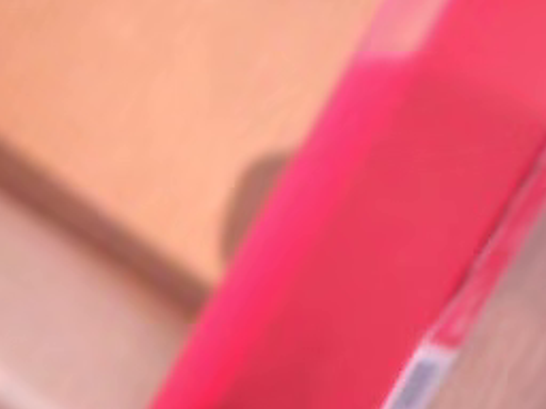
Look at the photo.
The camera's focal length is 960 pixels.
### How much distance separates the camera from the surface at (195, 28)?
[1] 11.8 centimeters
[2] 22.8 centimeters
2

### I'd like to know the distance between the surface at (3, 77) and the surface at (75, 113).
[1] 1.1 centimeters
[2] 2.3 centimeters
2

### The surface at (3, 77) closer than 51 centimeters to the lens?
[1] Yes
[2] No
1

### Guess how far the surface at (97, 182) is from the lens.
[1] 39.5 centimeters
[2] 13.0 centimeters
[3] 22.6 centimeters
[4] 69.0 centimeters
3

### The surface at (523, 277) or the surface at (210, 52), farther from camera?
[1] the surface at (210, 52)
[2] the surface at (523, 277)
1

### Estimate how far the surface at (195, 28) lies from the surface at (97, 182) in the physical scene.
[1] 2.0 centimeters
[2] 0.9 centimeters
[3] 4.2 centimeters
3

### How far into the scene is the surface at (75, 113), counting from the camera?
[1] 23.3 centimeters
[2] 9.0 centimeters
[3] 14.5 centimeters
1

